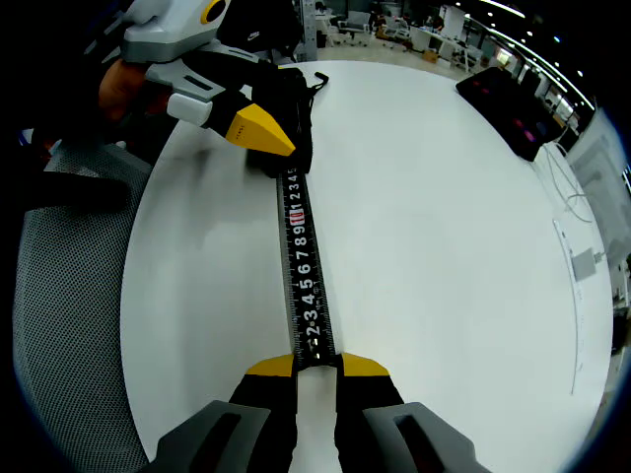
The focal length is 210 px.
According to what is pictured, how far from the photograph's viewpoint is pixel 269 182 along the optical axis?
0.18m

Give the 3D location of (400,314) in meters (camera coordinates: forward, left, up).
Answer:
(0.133, -0.058, -0.044)

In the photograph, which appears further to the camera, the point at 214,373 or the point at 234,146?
the point at 234,146

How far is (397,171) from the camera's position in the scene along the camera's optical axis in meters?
0.18

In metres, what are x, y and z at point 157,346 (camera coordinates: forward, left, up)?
(0.127, 0.139, -0.083)

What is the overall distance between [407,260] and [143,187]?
0.33 metres

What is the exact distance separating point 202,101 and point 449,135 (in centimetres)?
27.4

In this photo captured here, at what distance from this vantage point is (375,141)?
19.2 cm

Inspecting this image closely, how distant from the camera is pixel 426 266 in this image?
0.14 m

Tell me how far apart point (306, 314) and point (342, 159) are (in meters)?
0.14

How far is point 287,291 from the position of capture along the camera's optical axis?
14.1 cm

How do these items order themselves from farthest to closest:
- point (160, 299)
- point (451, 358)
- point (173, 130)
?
point (173, 130), point (160, 299), point (451, 358)

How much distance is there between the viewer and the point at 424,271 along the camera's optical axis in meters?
0.14

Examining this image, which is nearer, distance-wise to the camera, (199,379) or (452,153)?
(199,379)

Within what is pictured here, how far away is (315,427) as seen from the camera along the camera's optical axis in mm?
106

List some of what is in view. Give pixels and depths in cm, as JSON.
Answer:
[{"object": "black numbered blade", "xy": [301, 266], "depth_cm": 12.9}]

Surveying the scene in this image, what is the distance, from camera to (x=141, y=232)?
17.1 cm

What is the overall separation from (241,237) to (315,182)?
0.08 meters
